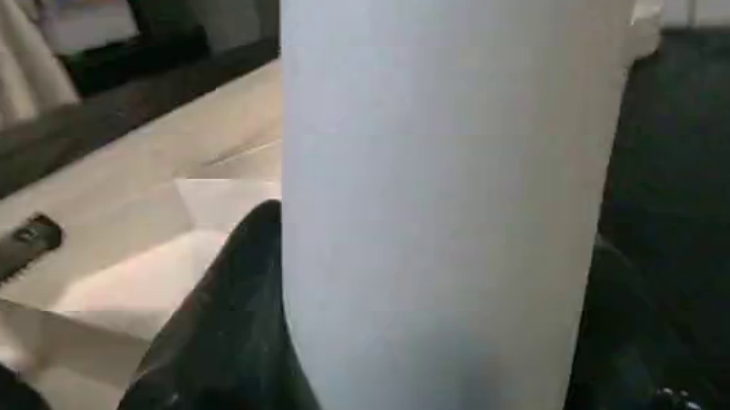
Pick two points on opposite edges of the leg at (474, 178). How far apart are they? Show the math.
Actual size ≈ 3.7 cm
Edge pixels: (282, 178), (604, 178)
Size in pixels = 604 - 282 = 322 px
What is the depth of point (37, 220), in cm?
21.9
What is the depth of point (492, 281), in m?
0.06
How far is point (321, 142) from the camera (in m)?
0.06
